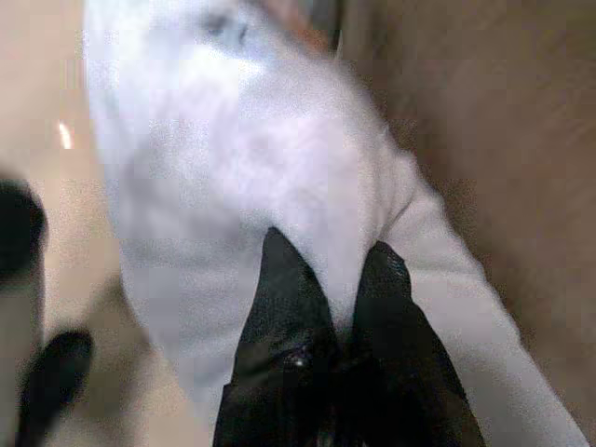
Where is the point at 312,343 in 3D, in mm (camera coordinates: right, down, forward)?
(2, 18, 57)

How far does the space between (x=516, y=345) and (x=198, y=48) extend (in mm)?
125

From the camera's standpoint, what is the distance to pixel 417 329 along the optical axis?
0.205 ft

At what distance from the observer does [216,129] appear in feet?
0.33

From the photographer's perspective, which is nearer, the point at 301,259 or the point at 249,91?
the point at 301,259

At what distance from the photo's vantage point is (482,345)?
10.1cm

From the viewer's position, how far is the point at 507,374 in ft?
0.32

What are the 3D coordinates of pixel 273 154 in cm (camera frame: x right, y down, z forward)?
(-0.6, -1.5, 8.3)

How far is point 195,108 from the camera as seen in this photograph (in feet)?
0.36

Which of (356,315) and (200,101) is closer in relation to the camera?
(356,315)

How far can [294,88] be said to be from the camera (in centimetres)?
9.2

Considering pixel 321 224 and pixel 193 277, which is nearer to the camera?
pixel 321 224

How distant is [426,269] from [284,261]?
6.1 centimetres

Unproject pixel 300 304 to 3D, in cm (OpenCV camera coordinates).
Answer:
(0.0, 1.4, 6.1)

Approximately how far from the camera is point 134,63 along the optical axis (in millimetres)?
131

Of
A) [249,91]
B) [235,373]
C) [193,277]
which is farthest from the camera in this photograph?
[193,277]

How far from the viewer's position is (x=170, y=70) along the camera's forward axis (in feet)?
0.39

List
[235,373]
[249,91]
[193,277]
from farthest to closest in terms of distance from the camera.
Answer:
[193,277] > [249,91] > [235,373]

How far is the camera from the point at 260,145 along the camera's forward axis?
8.8cm

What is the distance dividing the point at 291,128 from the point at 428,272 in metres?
0.06

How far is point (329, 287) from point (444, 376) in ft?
0.07

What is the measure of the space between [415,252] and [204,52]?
87mm
